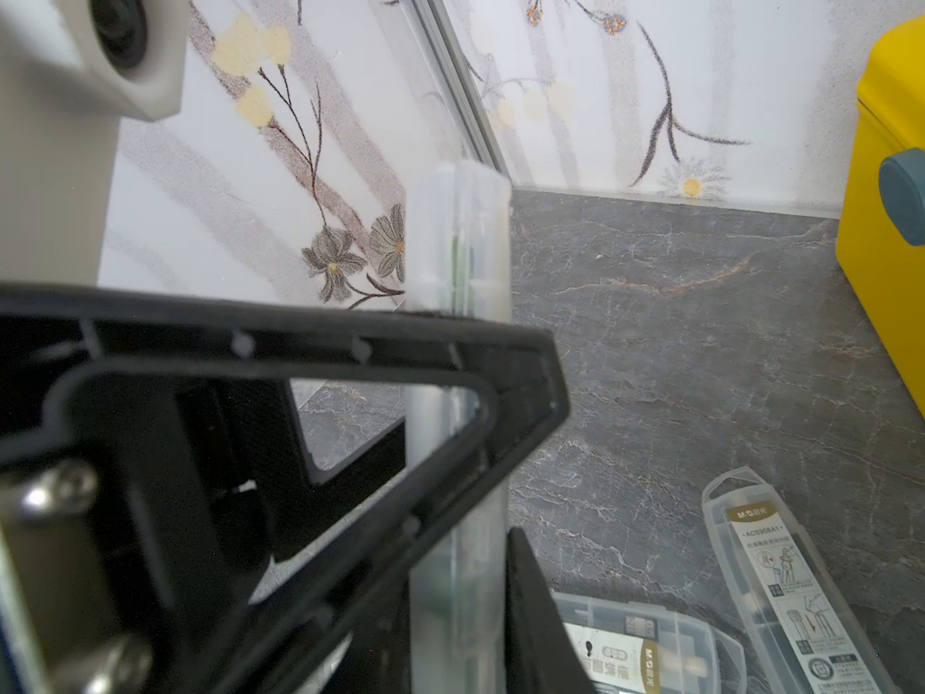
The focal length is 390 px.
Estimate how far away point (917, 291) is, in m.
0.22
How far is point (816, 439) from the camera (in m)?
0.25
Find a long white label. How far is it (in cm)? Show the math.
Location: (826, 652)
Edges: (776, 615), (822, 590)
Span in pixels = √((822 - 776)² + (615 - 590)²) = 52 px
True span ≈ 2.5 cm
Distance from the camera = focal length × true span / span in pixels = 390 × 2.5 / 52 = 18.8 cm
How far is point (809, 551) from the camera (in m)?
0.21
